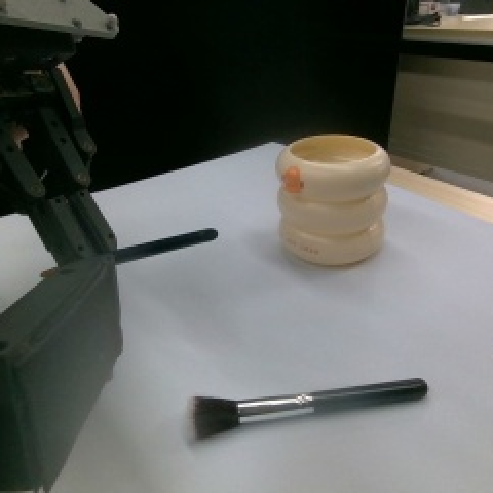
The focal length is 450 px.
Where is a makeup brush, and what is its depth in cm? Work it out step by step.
Location: (218, 415)
Edge pixels: (194, 418), (418, 378)
Apparent size = sqrt((418 - 194)^2 + (418 - 378)^2) = 228 px
Physical size: about 14.1 cm
Depth = focal length * physical size / apparent size = 450 * 14.1 / 228 = 27.8 cm
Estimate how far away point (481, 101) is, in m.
1.463
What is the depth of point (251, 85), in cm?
108.2
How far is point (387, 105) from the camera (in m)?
1.480
